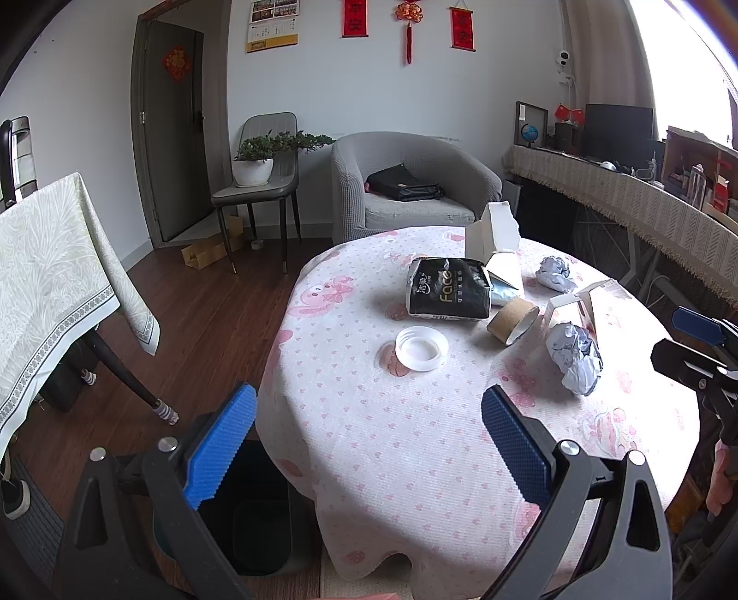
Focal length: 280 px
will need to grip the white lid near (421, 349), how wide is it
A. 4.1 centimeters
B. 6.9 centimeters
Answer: A.
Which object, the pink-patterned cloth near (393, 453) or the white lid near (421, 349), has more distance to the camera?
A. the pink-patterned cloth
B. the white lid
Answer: B.
